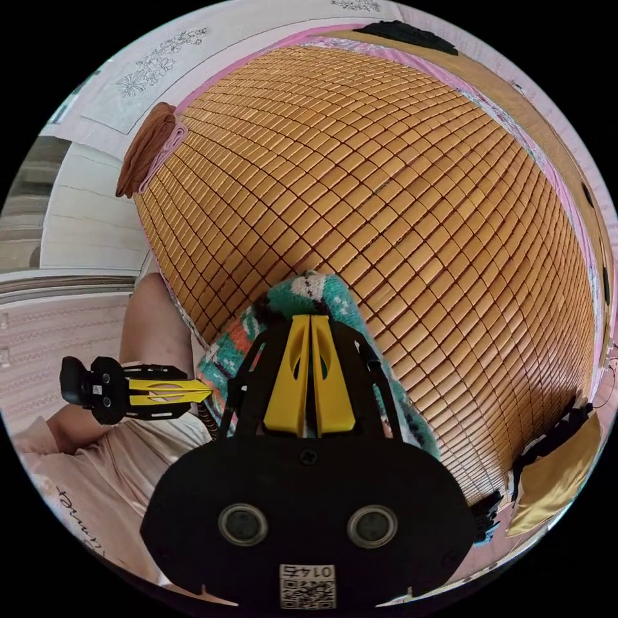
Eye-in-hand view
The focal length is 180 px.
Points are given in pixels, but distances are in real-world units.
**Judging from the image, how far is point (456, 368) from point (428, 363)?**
5.3 cm

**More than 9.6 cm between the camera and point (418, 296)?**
Yes

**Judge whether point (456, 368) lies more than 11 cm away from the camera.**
Yes

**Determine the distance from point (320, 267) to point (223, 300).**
16.2 cm

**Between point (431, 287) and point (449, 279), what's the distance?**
3.2 cm

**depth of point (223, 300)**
27.2 cm

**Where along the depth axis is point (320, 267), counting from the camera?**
23.4 cm

